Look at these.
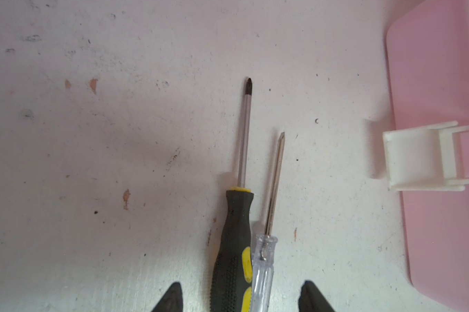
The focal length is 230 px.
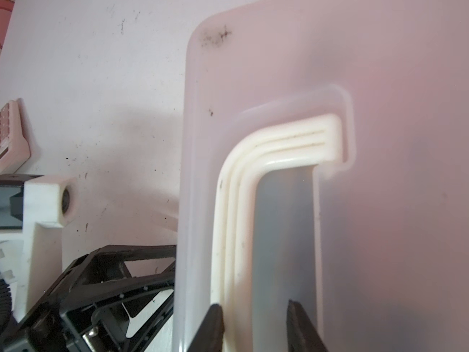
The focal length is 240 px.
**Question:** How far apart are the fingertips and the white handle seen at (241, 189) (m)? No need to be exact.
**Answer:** The gap is 0.05 metres.

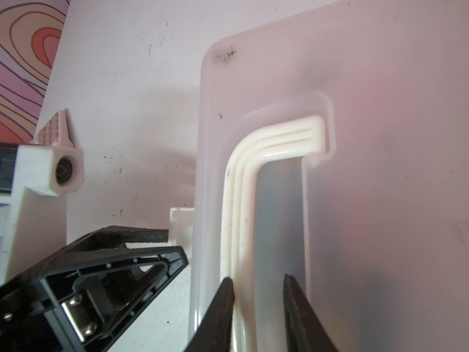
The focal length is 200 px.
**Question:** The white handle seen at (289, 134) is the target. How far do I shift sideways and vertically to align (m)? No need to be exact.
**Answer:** Move the gripper 0.02 metres right and 0.06 metres up.

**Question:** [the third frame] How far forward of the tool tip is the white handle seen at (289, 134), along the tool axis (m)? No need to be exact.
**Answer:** That'd be 0.03 metres.

